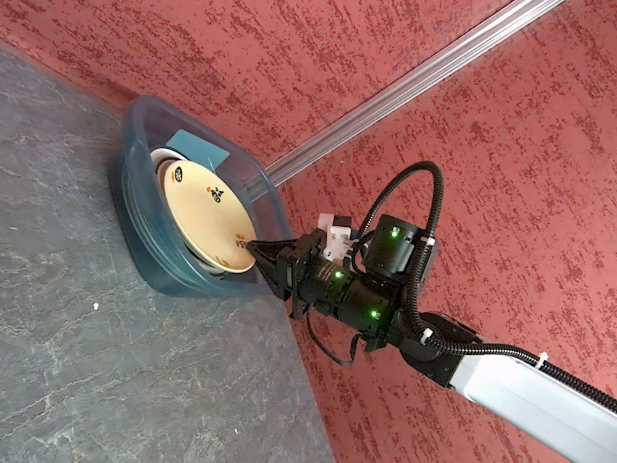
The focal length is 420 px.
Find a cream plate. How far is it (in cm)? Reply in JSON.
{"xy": [211, 217], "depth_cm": 59.8}
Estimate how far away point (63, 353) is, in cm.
37.1
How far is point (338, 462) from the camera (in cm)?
82.7
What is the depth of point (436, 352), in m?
0.397
